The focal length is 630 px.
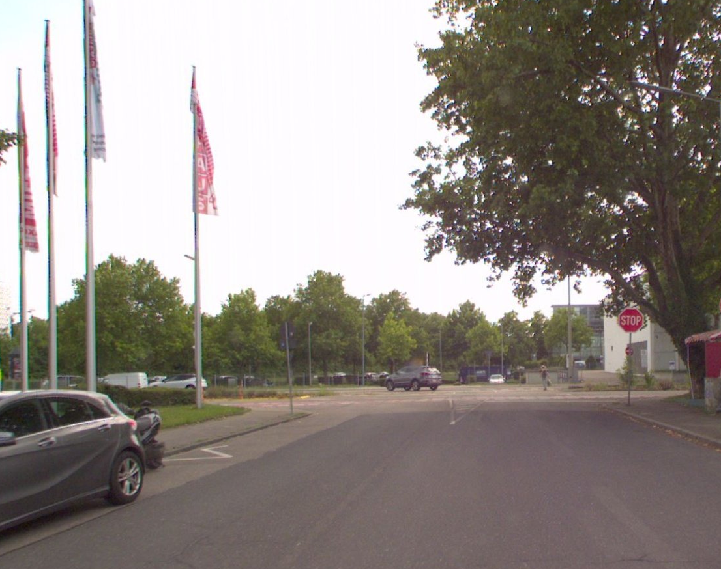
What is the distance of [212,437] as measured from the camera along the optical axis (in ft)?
50.4

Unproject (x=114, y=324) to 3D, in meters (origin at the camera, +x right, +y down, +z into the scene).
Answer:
(-27.22, 4.98, 80.46)

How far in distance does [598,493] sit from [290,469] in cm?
480

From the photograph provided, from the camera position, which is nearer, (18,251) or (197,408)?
(197,408)

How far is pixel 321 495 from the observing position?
756 cm

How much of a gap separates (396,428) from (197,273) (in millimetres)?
11088

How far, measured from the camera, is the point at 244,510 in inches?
273

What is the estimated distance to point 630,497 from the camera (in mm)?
6546

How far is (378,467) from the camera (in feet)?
30.8

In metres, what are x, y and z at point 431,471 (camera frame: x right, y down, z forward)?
(1.06, 2.66, 8.91)

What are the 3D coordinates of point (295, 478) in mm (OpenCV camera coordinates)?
(-839, 2684, 8970)

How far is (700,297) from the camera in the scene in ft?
72.7

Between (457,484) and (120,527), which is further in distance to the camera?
(457,484)

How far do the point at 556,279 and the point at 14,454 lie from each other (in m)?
25.5

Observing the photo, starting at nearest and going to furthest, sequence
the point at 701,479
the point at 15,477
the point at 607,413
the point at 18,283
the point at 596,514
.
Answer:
1. the point at 596,514
2. the point at 15,477
3. the point at 701,479
4. the point at 607,413
5. the point at 18,283

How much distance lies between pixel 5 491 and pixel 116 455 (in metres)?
1.52

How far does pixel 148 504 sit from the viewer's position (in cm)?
799

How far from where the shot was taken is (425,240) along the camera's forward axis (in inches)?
1090

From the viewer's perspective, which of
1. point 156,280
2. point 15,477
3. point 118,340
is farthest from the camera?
point 156,280

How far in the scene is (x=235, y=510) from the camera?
22.9 ft

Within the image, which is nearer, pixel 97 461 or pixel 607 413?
pixel 97 461

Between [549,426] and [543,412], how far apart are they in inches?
191

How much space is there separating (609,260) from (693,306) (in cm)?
502
